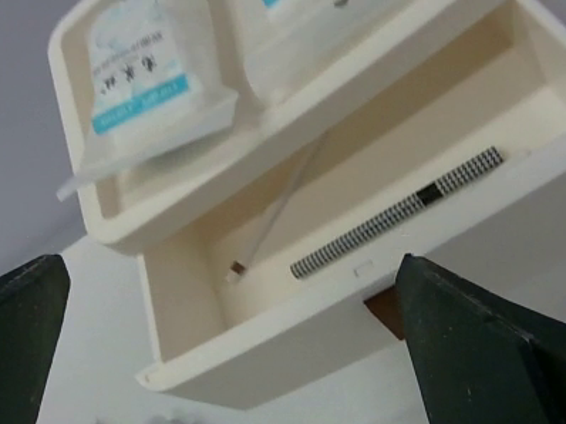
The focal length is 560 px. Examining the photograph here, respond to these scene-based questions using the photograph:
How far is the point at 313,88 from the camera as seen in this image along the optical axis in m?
0.266

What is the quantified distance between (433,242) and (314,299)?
0.185 feet

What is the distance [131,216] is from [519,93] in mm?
219

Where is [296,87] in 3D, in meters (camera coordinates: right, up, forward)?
(0.006, 0.061, 0.273)

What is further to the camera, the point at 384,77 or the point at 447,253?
the point at 384,77

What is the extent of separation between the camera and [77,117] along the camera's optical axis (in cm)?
35.1

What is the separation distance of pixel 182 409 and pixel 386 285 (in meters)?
0.363

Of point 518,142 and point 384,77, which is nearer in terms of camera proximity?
point 384,77

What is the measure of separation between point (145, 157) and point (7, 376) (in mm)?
182

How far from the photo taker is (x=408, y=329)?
0.143 meters

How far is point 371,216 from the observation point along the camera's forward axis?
321 mm

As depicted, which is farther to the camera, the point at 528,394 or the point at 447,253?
the point at 447,253

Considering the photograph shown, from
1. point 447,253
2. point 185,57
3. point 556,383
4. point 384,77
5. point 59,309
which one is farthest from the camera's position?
point 185,57

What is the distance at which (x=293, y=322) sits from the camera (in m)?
0.254

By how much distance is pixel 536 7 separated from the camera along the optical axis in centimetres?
24.4

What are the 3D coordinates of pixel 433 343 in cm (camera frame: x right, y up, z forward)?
(3.2, -2.8, 12.6)

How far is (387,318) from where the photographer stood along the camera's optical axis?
0.259m

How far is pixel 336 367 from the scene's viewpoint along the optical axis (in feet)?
1.018

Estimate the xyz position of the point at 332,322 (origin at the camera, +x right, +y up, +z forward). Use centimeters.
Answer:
(2.2, -5.0, 26.1)

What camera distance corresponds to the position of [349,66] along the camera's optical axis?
26.0 cm

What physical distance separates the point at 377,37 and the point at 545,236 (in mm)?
114

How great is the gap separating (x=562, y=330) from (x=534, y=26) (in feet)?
0.651

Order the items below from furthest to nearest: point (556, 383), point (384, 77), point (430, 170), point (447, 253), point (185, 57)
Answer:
1. point (430, 170)
2. point (185, 57)
3. point (384, 77)
4. point (447, 253)
5. point (556, 383)
